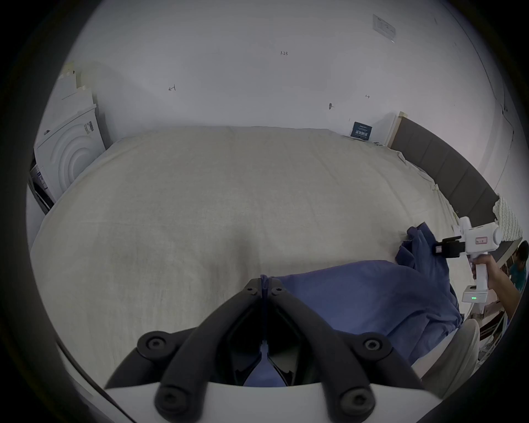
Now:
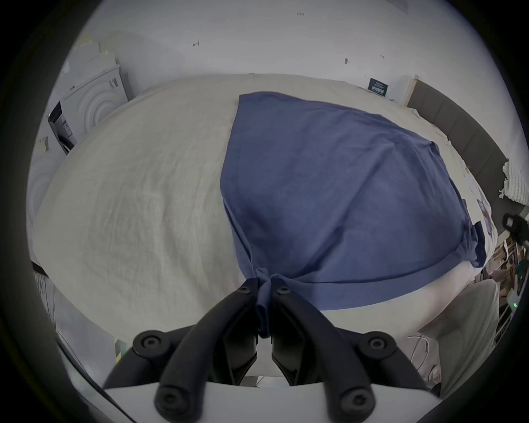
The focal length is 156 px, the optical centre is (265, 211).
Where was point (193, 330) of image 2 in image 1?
on the gripper
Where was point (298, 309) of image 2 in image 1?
on the gripper
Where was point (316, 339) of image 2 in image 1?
on the gripper
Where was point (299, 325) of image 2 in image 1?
on the gripper
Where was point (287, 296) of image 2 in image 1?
on the gripper
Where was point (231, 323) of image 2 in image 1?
on the gripper
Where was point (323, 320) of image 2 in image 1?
on the gripper
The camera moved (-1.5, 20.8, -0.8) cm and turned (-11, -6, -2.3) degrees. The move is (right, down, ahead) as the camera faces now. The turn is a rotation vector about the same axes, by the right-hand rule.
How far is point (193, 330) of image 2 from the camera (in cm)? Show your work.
Match in image 1: it moves with the camera, so can't triangulate
Estimated depth ≈ 5.0 cm
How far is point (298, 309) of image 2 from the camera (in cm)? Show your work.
Match in image 1: it moves with the camera, so can't triangulate
Estimated depth ≈ 6.8 cm
